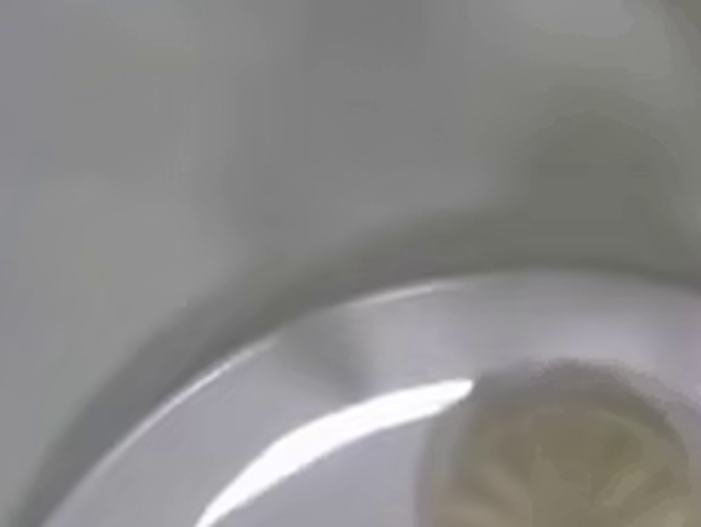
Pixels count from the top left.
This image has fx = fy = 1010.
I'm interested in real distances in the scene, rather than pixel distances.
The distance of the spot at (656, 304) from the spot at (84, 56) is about 190mm.
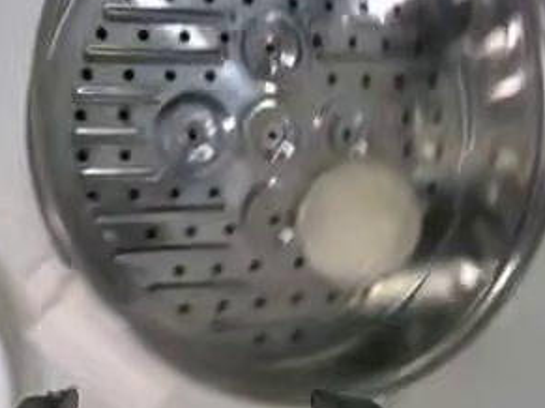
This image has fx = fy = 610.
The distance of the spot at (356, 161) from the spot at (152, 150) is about 129mm.
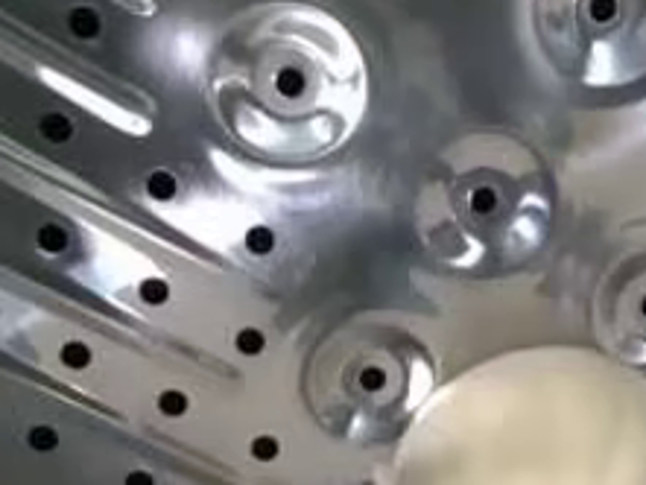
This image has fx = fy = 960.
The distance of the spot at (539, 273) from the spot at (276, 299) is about 63mm.
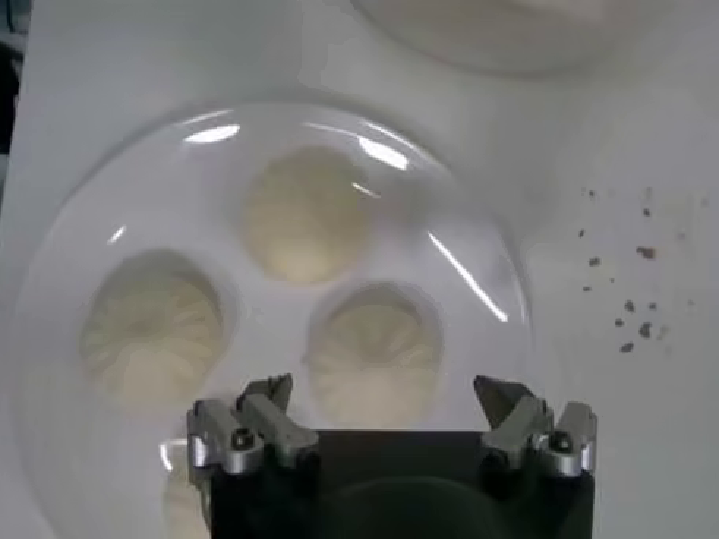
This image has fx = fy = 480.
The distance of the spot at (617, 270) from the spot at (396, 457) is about 272mm.
